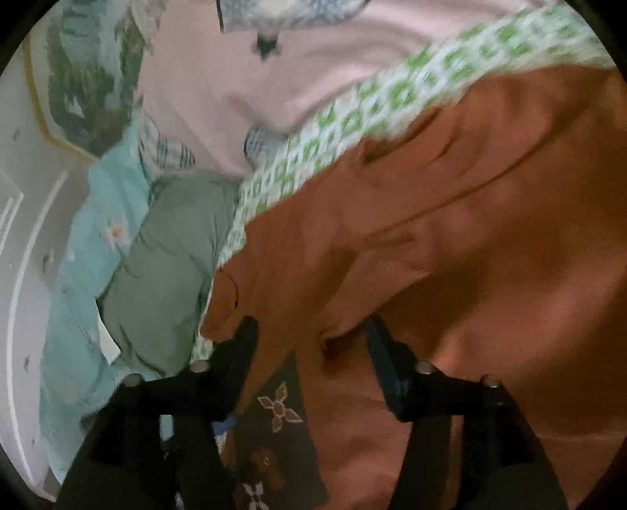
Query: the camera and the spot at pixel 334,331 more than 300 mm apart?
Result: No
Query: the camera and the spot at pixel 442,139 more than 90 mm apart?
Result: Yes
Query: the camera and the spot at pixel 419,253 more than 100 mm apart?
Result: Yes
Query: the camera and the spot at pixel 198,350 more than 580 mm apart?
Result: No
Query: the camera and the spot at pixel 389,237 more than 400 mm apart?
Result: No
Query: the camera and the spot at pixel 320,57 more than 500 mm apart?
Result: No
